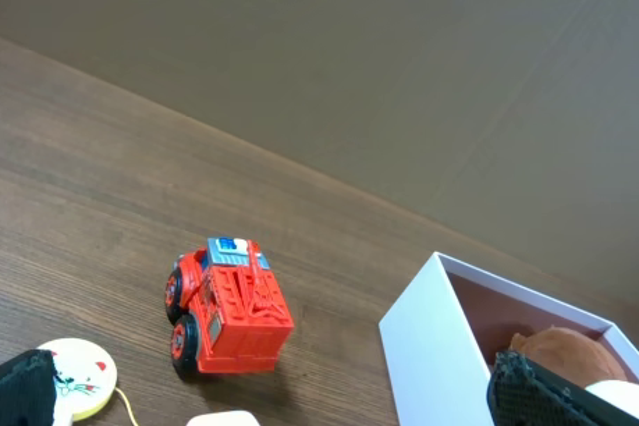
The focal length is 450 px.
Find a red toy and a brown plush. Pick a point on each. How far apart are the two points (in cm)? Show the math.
Red toy: pixel (226, 304), depth ≈ 25.9 cm
Brown plush: pixel (557, 348), depth ≈ 35.6 cm
Difference across the image ≈ 25.8 cm
Depth difference = 35.6 - 25.9 = 9.7 cm
Straight-line distance = √(difference across the image² + depth difference²) = √(25.8² + 9.7²) = 27.6 cm
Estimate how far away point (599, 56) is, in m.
0.529
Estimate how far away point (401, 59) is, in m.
0.551
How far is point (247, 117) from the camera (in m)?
0.608
